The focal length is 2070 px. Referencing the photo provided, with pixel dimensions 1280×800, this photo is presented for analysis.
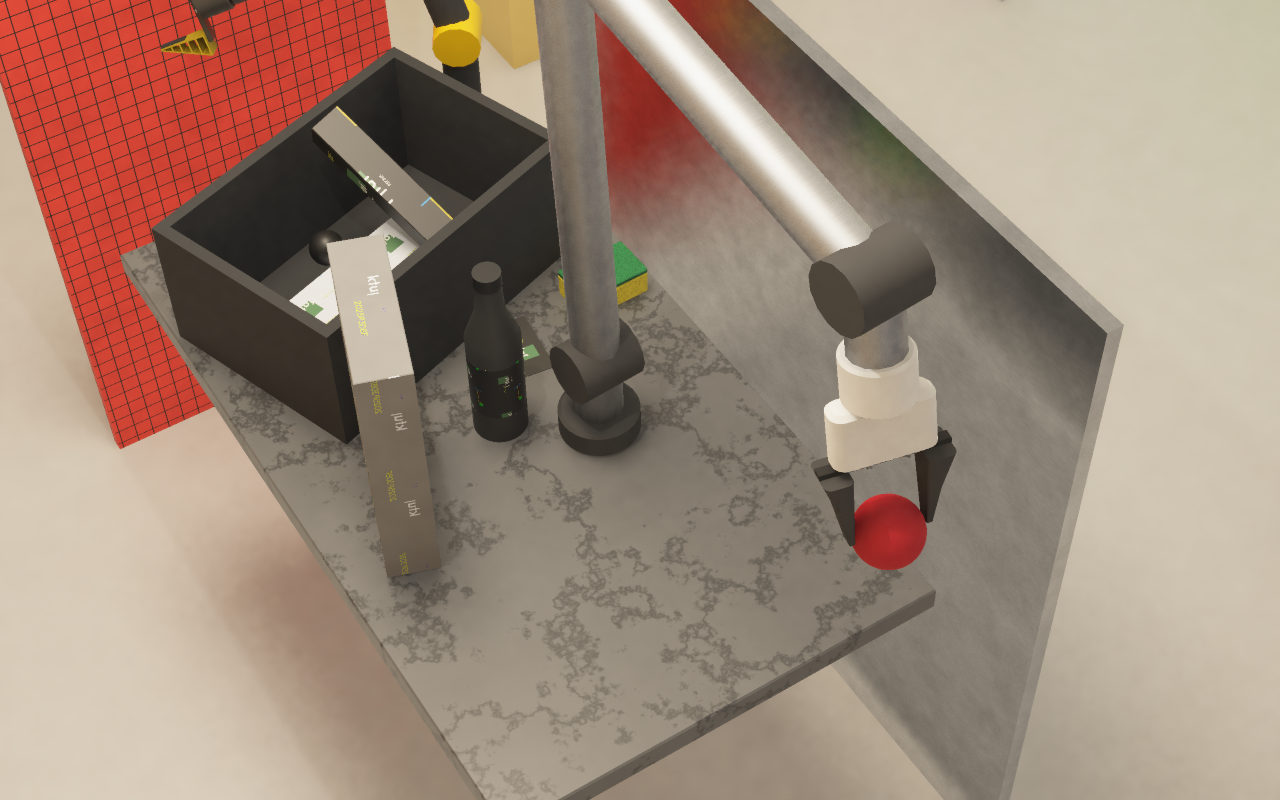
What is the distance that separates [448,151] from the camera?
244.2cm

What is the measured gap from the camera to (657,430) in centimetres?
224.1

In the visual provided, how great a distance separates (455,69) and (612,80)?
0.884 feet

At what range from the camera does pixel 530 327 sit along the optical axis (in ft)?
7.682

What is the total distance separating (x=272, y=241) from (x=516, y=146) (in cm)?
30.2

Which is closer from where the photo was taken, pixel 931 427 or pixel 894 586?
pixel 931 427

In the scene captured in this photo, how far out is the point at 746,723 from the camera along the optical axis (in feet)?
9.153

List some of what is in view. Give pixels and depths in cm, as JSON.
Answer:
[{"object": "box", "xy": [385, 403], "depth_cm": 191.8}, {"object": "bottle", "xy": [494, 360], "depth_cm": 213.3}]

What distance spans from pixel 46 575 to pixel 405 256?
98.7 cm

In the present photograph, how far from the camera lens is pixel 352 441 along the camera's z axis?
2236mm

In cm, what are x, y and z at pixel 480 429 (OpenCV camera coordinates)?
(-17.2, 3.2, 222.8)

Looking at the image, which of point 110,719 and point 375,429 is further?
point 110,719

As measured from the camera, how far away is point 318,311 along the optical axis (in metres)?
2.237

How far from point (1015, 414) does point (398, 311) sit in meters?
0.646

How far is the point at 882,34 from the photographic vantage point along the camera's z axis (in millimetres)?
3733

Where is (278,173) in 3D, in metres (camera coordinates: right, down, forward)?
(-0.405, -0.254, 2.321)

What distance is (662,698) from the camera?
201.7 centimetres

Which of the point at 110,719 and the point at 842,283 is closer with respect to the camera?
the point at 842,283
